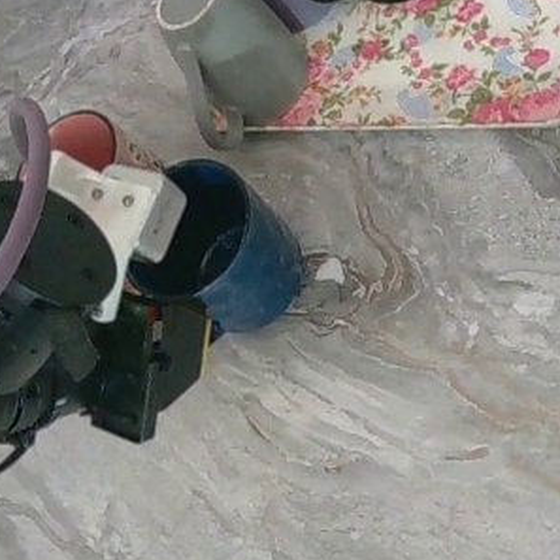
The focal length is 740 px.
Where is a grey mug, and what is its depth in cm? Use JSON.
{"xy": [225, 29], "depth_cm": 48.9}
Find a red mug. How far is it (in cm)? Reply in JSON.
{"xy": [80, 140], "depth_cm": 49.1}
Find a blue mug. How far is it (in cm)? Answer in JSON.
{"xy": [244, 257], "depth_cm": 41.9}
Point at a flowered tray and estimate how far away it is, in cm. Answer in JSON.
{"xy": [442, 78], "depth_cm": 49.6}
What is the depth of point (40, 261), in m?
0.251
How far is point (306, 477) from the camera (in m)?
0.442
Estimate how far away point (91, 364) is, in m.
0.313
